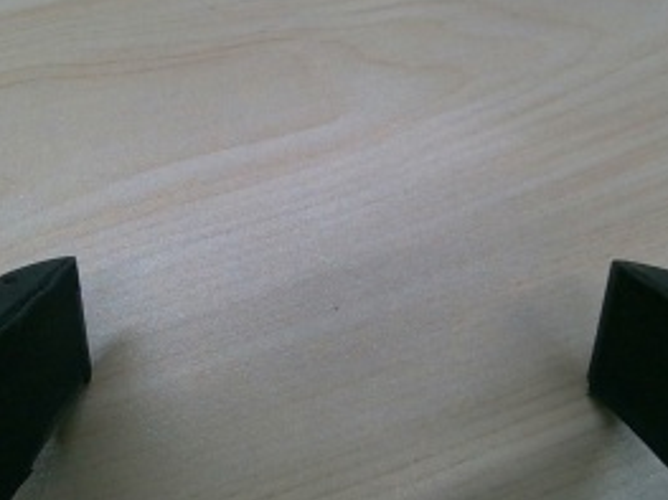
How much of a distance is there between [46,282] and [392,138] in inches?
3.19

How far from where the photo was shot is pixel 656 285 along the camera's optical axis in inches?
2.98

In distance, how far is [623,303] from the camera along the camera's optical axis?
0.08 meters

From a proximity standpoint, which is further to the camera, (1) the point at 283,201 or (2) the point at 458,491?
(1) the point at 283,201

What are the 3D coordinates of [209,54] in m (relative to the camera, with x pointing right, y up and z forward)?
(-0.031, 0.049, 0.136)

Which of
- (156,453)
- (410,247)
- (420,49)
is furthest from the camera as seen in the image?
(420,49)

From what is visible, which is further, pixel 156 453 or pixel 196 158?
pixel 196 158

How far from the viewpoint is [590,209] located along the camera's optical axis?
0.12 meters

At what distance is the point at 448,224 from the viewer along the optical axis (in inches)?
4.68

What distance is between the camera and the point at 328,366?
10.4 centimetres

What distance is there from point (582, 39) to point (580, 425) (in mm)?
98

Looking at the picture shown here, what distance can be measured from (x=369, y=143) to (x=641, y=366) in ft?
0.23

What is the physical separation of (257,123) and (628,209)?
0.08 metres

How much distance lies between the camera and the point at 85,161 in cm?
12.0

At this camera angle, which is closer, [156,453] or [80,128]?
[156,453]

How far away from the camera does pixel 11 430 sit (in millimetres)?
67

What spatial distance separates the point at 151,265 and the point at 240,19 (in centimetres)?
7.2

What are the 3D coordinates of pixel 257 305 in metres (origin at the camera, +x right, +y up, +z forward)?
(-0.015, -0.011, 0.108)

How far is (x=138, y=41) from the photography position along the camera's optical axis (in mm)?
136

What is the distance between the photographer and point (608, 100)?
0.14 meters

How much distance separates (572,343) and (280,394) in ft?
0.19

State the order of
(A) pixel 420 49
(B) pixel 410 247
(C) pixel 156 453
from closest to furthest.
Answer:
(C) pixel 156 453
(B) pixel 410 247
(A) pixel 420 49

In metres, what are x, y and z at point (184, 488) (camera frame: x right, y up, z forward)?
(-0.026, -0.041, 0.093)
